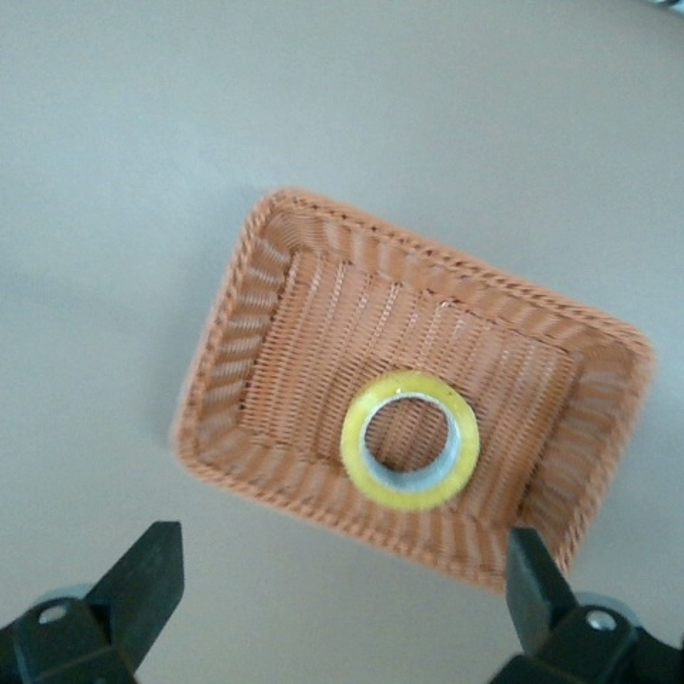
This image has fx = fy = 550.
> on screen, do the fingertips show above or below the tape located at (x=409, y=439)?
below
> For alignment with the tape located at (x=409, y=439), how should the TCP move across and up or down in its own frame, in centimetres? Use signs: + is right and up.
[3.6, -5.1]
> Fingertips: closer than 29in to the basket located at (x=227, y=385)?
yes
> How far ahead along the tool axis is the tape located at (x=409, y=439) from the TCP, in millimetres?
340
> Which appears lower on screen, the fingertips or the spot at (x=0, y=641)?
the spot at (x=0, y=641)
